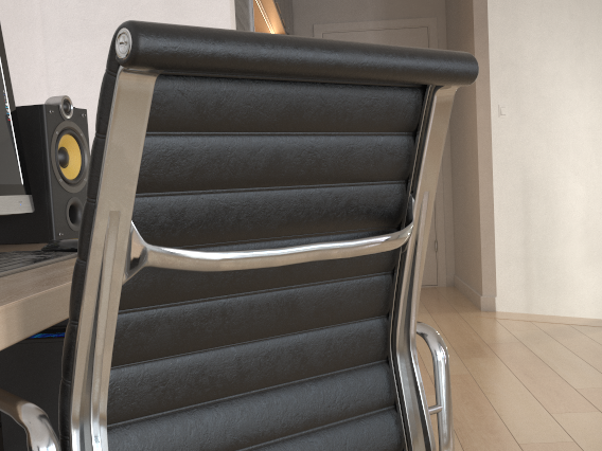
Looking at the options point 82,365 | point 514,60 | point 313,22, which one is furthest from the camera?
point 313,22

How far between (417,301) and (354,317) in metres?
0.10

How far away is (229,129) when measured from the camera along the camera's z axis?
0.92 m

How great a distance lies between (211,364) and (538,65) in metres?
5.68

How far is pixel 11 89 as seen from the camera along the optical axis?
86.5 inches

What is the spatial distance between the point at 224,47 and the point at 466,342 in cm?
424

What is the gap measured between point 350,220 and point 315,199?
0.22ft

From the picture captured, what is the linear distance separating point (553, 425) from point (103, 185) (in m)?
2.66

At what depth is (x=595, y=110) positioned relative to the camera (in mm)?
6760

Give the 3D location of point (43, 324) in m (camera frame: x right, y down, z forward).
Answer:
(-0.28, 0.11, 1.02)

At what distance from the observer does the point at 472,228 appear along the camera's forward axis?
21.1ft

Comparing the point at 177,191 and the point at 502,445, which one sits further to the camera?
the point at 502,445

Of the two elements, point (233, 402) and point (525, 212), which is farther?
point (525, 212)

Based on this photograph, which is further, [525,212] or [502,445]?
[525,212]

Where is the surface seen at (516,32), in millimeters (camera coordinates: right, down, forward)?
(1383, -1236, 6112)

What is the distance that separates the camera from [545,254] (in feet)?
20.8

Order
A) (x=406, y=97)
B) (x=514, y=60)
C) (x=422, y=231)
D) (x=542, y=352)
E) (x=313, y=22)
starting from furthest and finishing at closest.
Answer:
1. (x=313, y=22)
2. (x=514, y=60)
3. (x=542, y=352)
4. (x=422, y=231)
5. (x=406, y=97)

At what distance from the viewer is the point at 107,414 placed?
91 cm

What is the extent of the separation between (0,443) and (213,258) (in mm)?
1797

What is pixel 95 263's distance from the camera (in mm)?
841

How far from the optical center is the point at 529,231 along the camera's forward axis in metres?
6.22

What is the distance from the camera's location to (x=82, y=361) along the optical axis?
86 centimetres

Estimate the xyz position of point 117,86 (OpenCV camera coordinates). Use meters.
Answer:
(-0.15, -0.12, 0.80)
